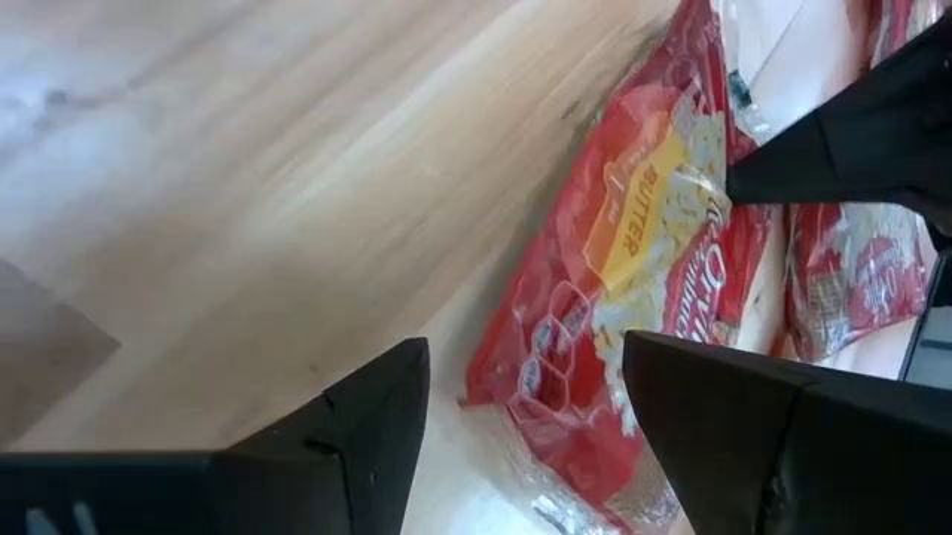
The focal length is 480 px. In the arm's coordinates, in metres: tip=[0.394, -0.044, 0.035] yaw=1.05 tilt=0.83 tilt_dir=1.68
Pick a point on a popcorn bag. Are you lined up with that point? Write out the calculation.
Popcorn bag: pixel (643, 254)
Where the gripper would land if lowered straight down: (474, 352)
Gap right in the image ≈ 0.061 m
Gap up in the image ≈ 0.028 m
Image right, in the arm's axes = (cos(yaw), sin(yaw)) = (cos(1.05), sin(1.05)) = (0.498, 0.867)
Image up, in the arm's axes = (-sin(yaw), cos(yaw)) = (-0.867, 0.498)
Move = gap right × image right + gap up × image up = 0.061 × (0.498, 0.867) + 0.028 × (-0.867, 0.498) = (0.006, 0.067) m
Target = tip + move = (0.394, -0.044) + (0.006, 0.067) = (0.400, 0.023) m
Length of the move = √(0.006² + 0.067²) = 0.067 m
Lined up (within 0.02 m)? 0.067 ≥ 0.02, so no
